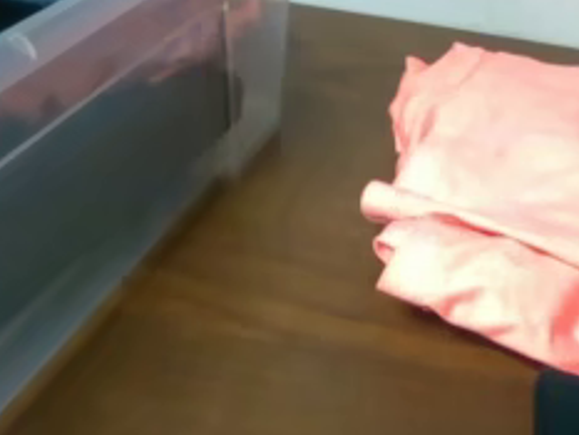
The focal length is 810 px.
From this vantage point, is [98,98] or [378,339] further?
[378,339]

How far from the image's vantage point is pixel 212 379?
12.61 inches

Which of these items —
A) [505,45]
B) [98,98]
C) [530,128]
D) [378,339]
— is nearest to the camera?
[98,98]

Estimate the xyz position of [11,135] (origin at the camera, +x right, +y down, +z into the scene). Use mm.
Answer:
(-79, -23, 263)

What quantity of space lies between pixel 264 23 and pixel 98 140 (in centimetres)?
13.4

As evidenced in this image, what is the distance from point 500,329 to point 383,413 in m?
0.057

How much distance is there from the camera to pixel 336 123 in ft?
1.582

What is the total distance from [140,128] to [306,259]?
9.3cm

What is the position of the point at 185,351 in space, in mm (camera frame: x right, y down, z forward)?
(-40, 54, 333)

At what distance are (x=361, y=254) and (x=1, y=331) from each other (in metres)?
0.156

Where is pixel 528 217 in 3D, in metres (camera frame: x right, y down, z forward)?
(0.108, -0.001, 0.355)

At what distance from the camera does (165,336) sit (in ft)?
1.119

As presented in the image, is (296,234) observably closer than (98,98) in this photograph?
No

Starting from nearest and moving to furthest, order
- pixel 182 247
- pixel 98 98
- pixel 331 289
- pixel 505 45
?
pixel 98 98 → pixel 331 289 → pixel 182 247 → pixel 505 45

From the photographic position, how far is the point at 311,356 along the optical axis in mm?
327

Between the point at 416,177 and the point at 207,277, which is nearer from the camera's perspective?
the point at 207,277

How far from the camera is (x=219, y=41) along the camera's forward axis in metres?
0.377

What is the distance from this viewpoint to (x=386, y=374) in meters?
0.317

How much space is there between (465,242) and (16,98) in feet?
0.568

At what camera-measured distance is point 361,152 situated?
45.3cm

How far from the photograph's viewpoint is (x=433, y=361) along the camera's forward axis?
32.1 centimetres

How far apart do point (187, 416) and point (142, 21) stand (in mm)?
143

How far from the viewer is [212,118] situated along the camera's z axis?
0.392 meters
